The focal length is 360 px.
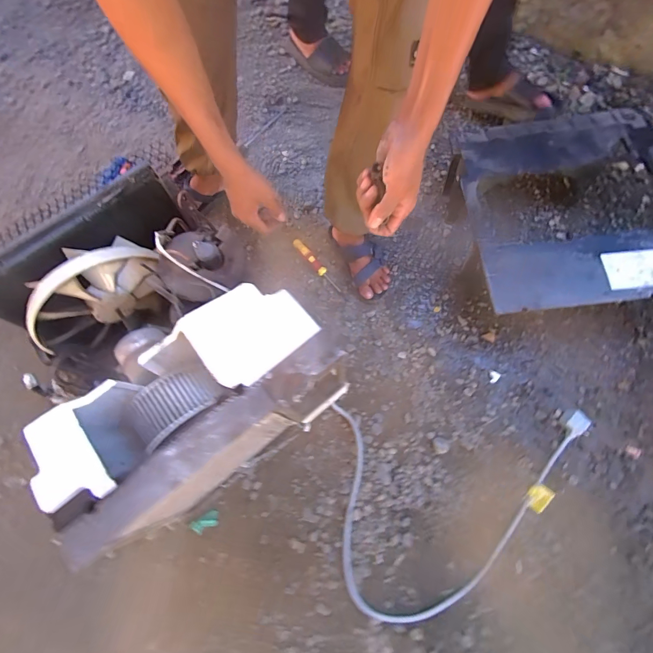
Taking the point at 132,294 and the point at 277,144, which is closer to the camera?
the point at 132,294

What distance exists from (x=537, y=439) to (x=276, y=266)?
74.7cm

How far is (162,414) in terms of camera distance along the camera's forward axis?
1.927 feet

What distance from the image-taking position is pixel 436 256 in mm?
948

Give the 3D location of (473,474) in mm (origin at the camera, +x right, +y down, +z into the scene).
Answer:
(313, 314, 763)

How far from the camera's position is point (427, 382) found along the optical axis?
2.751ft

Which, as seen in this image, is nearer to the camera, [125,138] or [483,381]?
[483,381]

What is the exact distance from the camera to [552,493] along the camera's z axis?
2.409 ft

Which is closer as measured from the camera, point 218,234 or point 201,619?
point 218,234

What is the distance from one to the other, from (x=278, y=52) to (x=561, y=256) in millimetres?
1100

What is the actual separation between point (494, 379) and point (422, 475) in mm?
278

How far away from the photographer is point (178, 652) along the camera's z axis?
26.70 inches

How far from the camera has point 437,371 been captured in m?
0.844

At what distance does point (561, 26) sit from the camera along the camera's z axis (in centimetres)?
108.6

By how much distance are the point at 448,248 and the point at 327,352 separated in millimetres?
583

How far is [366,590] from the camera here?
0.701m

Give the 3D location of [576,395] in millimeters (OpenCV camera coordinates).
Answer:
(563, 155, 809)

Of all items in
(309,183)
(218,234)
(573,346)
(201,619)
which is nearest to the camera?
(218,234)

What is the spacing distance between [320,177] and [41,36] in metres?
1.167

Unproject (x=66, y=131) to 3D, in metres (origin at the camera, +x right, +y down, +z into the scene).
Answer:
(-0.810, -0.607, 1.121)

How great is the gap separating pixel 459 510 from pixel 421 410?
0.696 feet

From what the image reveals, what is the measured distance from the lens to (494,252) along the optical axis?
760 millimetres

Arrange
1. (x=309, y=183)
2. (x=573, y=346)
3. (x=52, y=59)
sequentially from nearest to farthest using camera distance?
(x=573, y=346) → (x=309, y=183) → (x=52, y=59)
